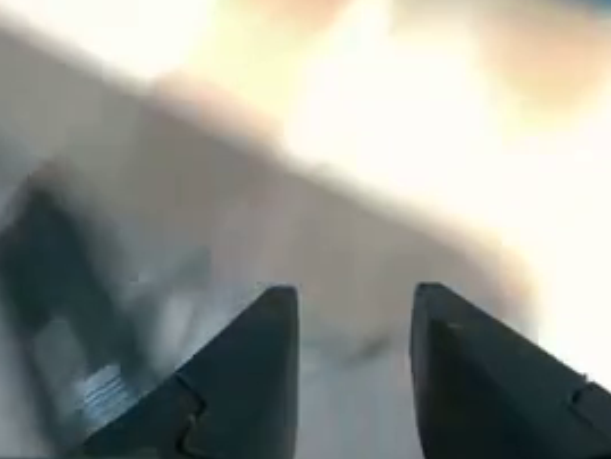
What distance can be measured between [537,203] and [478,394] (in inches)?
6.30

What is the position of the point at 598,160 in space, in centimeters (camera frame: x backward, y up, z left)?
(-23.3, 2.2, -9.2)

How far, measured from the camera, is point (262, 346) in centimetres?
8.1

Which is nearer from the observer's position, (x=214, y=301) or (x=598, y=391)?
(x=598, y=391)

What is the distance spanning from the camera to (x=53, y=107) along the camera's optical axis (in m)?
0.222

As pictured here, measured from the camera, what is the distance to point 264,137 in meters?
0.225

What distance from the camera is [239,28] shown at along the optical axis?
237 mm

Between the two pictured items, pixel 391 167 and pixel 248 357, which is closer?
pixel 248 357

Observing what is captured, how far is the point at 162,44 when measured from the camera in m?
0.232

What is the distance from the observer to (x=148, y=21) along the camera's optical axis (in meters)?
0.234

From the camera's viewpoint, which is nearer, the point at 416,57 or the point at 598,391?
the point at 598,391

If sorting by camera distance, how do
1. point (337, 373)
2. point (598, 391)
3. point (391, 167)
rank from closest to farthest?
point (598, 391), point (337, 373), point (391, 167)

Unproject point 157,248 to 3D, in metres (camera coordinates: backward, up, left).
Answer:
(-0.211, -0.005, 0.042)

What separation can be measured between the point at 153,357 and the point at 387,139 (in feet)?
0.314

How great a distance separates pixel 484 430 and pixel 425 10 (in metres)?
0.195

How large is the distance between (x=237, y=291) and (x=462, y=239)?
0.224 feet

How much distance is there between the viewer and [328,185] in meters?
0.222

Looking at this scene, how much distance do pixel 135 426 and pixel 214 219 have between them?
0.153 metres

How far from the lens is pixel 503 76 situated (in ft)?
0.786

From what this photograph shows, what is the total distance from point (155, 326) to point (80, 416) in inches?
1.19

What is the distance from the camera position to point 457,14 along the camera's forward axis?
0.808ft

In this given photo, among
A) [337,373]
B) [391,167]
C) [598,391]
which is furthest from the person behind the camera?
[391,167]

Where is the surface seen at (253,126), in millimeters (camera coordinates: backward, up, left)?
(-226, 32, 16)
